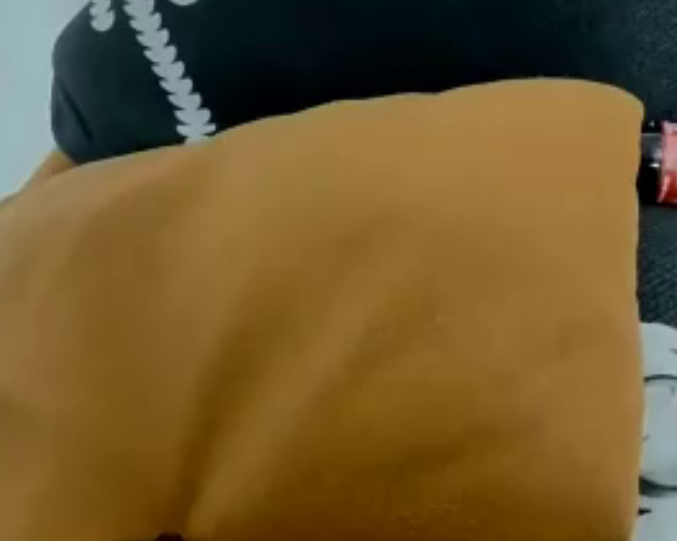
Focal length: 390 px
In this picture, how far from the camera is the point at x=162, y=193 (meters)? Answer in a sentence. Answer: From the lens, the point at x=162, y=193 is about 0.147 metres away.
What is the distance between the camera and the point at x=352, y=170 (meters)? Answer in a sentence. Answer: The distance between the lens and the point at x=352, y=170 is 0.129 metres.
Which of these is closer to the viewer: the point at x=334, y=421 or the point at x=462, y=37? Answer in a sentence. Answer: Weighing the point at x=334, y=421 against the point at x=462, y=37 for camera distance, the nearer is the point at x=334, y=421.
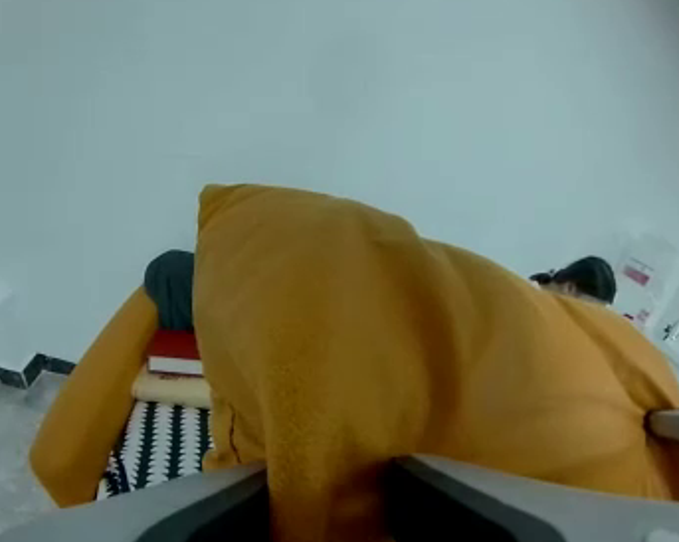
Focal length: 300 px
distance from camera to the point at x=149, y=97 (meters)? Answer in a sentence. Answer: Along the camera's viewing axis, the point at x=149, y=97 is 0.693 metres out.
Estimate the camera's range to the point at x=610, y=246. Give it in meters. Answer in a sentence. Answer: The camera sees the point at x=610, y=246 at a depth of 1.255 metres.
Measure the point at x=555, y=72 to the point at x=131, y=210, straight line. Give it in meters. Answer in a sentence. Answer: The straight-line distance between the point at x=555, y=72 and the point at x=131, y=210 is 1.504 metres.
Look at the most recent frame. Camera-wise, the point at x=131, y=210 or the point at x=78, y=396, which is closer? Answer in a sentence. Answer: Of the point at x=131, y=210 and the point at x=78, y=396, the lower depth value goes to the point at x=78, y=396.
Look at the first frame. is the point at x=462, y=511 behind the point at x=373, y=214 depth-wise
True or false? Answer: false
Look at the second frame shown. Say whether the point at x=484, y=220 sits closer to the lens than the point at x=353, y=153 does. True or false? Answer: false
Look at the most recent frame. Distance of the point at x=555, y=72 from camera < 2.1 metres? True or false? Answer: true
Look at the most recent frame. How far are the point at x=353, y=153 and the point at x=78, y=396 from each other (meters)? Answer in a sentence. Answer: The straight-line distance between the point at x=353, y=153 and the point at x=78, y=396 is 0.916 metres.
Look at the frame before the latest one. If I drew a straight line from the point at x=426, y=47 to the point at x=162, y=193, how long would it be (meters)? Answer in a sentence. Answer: Between the point at x=426, y=47 and the point at x=162, y=193, the distance is 0.235 metres.
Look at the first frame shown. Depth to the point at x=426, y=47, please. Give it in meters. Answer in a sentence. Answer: The distance from the camera to the point at x=426, y=47 comes out to 0.282 metres.
